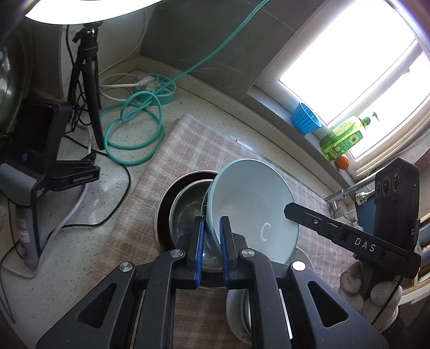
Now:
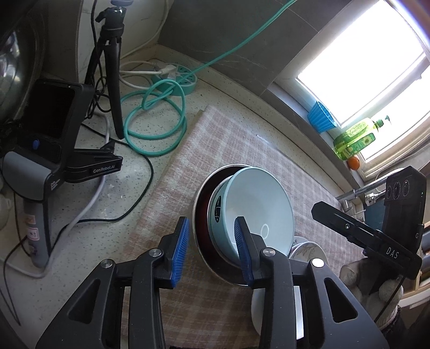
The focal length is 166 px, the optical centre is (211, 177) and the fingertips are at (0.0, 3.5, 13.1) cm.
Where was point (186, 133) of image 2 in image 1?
[162, 142]
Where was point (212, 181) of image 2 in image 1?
[177, 188]
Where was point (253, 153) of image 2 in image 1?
[230, 159]
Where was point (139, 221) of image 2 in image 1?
[116, 226]
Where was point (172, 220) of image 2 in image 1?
[145, 225]
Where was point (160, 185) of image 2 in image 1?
[134, 192]
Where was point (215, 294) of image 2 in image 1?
[190, 296]
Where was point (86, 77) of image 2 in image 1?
[69, 93]
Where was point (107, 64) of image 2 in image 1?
[85, 81]
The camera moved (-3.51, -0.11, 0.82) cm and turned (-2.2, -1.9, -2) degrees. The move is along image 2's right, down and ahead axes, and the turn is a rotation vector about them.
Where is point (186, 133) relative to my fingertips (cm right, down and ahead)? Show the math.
Match in image 1: (162, 142)
Lens distortion: too large to triangulate
Estimated depth ≈ 27.2 cm
Right of the camera ≈ -4.2 cm
Down from the camera ≈ -7.6 cm
From the fingertips = (right, down, depth) − fingertips = (-4.2, -7.6, 27.2) − (0.0, 3.5, 13.1) = (-4.2, -11.1, 14.1) cm
Between the fingers? no
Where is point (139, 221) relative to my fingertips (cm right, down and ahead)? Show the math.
Match in image 1: (116, 226)
Lens distortion: too large to triangulate
Estimated depth ≈ 18.4 cm
Right of the camera ≈ -8.8 cm
Down from the camera ≈ 5.4 cm
From the fingertips = (right, down, depth) − fingertips = (-8.8, 5.4, 18.4) − (0.0, 3.5, 13.1) = (-8.8, 1.9, 5.3) cm
Between the fingers? no
